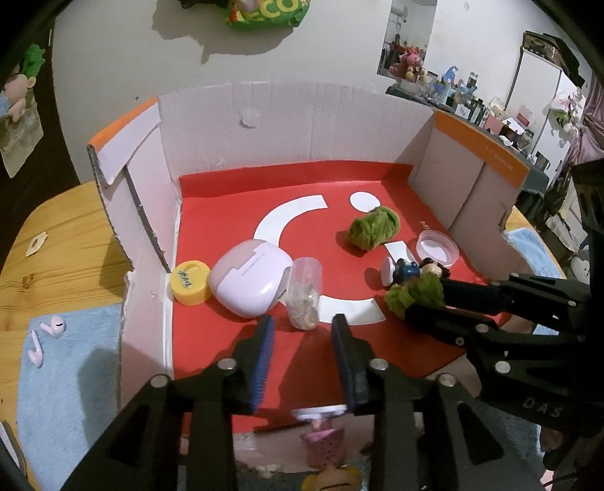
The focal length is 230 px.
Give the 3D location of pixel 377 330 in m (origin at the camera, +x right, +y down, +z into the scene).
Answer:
(0.048, 0.043, 0.138)

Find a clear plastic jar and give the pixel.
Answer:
(304, 292)

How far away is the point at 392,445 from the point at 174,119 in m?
0.227

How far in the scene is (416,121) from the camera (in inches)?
7.61

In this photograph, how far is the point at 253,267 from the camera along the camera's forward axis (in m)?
0.131

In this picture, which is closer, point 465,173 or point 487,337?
point 487,337

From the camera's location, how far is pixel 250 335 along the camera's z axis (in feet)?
0.425

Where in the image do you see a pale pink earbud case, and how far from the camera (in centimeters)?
(248, 283), 12.6 centimeters

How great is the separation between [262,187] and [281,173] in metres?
0.023

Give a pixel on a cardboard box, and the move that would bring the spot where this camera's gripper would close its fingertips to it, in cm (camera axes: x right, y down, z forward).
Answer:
(211,196), offset (-8.7, -9.7, 7.5)

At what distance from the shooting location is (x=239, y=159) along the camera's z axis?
19.1cm

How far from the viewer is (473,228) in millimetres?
183

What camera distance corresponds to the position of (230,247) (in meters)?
0.172

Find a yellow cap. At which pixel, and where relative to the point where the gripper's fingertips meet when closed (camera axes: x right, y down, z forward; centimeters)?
[189, 281], offset (-7.1, -2.2, 0.4)

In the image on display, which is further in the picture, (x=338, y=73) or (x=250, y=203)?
(x=338, y=73)

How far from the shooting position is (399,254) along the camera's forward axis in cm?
18.4

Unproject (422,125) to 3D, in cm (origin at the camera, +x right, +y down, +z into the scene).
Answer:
(13.1, -14.9, 19.7)

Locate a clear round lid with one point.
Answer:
[438,247]

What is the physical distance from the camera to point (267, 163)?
20.2 centimetres

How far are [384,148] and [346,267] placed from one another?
14.5 cm

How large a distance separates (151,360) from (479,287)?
19.5cm

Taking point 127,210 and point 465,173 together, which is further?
point 465,173
